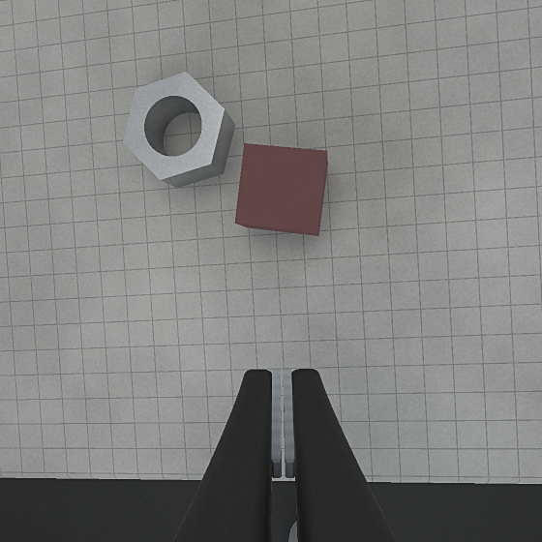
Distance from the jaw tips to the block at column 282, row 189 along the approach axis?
Roughly 5.9 cm ahead of the tips.
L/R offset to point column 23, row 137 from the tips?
Around 10.1 cm to the left.
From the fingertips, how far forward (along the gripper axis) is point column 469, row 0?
10.3 cm ahead.
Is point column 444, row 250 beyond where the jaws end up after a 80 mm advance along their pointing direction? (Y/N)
N
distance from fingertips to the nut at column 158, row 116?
Estimated at 10.5 cm.
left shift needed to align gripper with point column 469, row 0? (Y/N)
N
